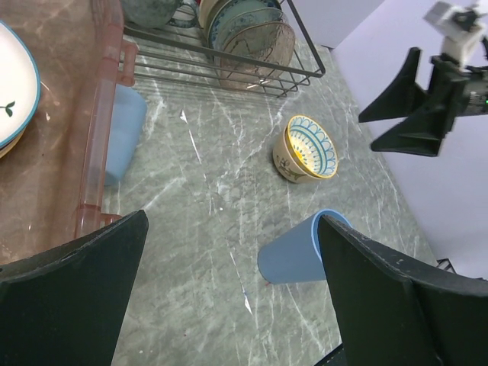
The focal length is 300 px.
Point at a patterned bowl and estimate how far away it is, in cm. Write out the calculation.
Pixel: (313, 146)
Edges: (292, 117), (330, 177)
Size in pixels = sqrt((330 - 292)^2 + (177 - 117)^2) = 71 px
Real size: about 12.4 cm
Distance = focal length * real size / size in pixels = 300 * 12.4 / 71 = 52.4 cm
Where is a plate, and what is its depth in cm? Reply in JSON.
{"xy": [19, 72], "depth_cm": 30.8}
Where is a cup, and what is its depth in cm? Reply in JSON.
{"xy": [146, 13], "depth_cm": 44.3}
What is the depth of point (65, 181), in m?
0.337
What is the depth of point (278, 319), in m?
0.425
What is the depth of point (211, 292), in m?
0.386
